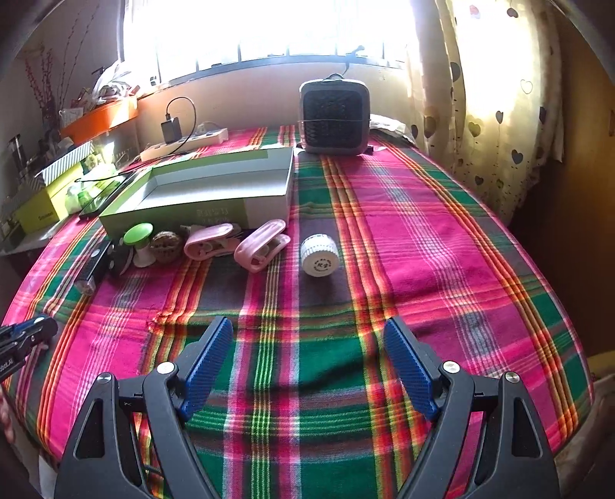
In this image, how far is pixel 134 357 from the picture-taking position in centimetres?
12.3

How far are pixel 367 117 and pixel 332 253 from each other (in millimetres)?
278

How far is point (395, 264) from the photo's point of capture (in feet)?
0.591

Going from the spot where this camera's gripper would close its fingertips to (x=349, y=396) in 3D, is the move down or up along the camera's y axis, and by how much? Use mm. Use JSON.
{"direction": "down", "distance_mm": 38}

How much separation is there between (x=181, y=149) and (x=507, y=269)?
2.188 feet

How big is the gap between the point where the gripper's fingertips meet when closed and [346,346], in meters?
0.028

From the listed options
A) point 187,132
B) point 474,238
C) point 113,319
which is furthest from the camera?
point 187,132

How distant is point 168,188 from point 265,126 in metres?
0.405

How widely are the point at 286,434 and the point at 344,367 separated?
0.050m

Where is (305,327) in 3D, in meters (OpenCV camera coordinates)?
(0.000, 0.044, 0.144)

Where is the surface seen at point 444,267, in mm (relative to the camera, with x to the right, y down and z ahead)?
(113, 8, 171)

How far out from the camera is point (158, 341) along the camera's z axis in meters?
0.134

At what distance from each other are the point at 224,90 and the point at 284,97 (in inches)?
6.99

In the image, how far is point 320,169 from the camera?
32.9cm

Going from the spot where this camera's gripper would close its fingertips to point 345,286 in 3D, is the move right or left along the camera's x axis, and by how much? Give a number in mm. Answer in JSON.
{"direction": "right", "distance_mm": 28}

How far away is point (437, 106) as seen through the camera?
14.15 inches

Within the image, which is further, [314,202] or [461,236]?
[314,202]

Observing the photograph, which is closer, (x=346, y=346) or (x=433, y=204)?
(x=346, y=346)

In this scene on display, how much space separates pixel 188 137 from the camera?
1.566ft

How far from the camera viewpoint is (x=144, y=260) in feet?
0.623

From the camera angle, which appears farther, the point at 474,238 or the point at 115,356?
the point at 474,238

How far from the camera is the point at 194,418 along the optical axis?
0.098 m

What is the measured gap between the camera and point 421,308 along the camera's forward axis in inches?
5.79

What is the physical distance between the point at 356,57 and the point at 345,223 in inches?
23.44

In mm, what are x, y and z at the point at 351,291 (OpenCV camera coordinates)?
(32, 24, 164)

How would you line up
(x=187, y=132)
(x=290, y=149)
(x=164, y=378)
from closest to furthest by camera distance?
(x=164, y=378), (x=290, y=149), (x=187, y=132)

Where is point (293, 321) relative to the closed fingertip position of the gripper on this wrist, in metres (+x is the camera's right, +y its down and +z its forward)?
(-0.009, 0.004, 0.018)
